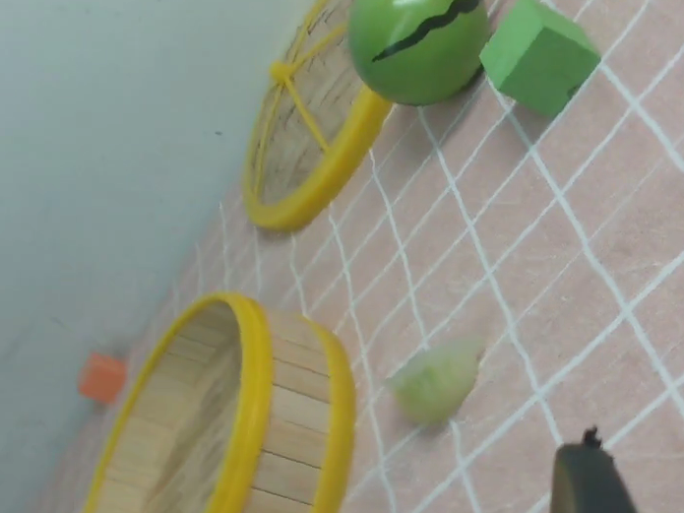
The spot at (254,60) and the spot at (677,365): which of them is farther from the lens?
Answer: The spot at (254,60).
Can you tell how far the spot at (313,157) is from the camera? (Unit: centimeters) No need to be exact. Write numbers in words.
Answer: Sixty-three centimetres.
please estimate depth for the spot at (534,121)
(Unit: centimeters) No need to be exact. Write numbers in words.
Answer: Forty-four centimetres.
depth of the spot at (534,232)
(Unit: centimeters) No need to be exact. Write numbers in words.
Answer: Forty-one centimetres.
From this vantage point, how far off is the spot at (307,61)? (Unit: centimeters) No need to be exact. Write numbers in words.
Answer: Sixty-eight centimetres.
